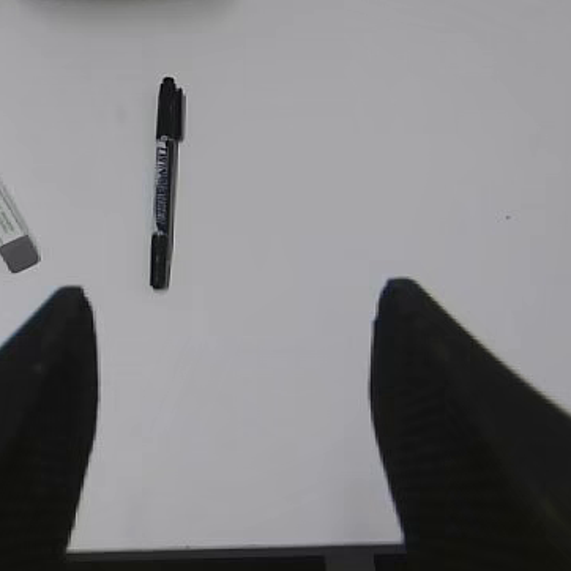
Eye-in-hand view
Query: If this image is rotated 90 degrees counterclockwise, would the eraser end up below or above the gripper?
Result: Below.
Query: If the gripper slid straight sideways into the eraser, which side of the eraser, as the camera sees it, would not take the hit, left or right?
Result: Left.
